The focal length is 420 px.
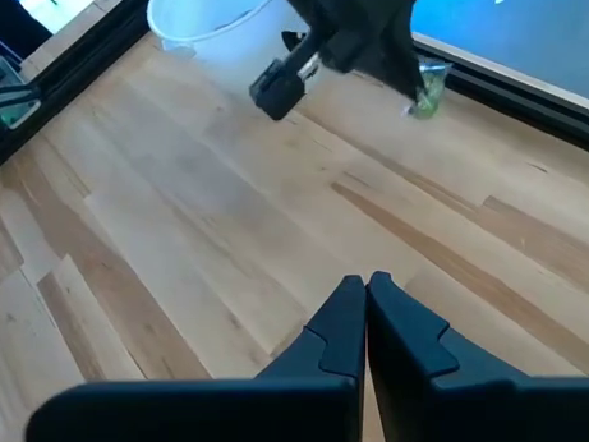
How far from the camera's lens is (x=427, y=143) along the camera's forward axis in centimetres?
35.0

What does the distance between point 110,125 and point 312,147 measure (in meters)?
0.282

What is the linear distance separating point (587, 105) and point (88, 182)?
1.644 feet

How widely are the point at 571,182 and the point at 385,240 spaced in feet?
0.474

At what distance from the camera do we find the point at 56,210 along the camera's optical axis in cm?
49.2

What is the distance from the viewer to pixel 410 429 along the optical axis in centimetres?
6.6

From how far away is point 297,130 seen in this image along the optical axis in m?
0.412

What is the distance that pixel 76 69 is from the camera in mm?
587

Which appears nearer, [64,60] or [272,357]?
[272,357]

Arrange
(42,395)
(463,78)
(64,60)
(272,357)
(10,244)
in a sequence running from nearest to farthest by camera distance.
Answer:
(272,357), (463,78), (42,395), (10,244), (64,60)

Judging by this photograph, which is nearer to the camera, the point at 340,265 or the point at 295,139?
the point at 340,265

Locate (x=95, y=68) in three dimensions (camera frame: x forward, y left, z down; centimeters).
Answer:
(58.6, 27.0, -20.8)

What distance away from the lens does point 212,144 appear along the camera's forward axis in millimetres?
447

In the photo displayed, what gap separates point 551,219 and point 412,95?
5.41 inches

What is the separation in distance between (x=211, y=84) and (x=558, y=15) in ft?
4.853

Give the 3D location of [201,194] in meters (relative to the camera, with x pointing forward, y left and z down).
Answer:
(0.421, 0.091, -0.026)

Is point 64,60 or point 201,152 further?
point 64,60

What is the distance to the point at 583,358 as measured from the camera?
240mm

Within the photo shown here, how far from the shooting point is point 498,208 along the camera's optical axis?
0.988 feet

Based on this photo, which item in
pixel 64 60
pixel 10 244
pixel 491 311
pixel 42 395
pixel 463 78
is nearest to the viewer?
pixel 491 311

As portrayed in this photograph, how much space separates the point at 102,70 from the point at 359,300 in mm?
619

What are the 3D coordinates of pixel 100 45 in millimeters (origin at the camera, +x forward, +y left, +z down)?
(600, 269, -245)

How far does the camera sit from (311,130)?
40.5 cm
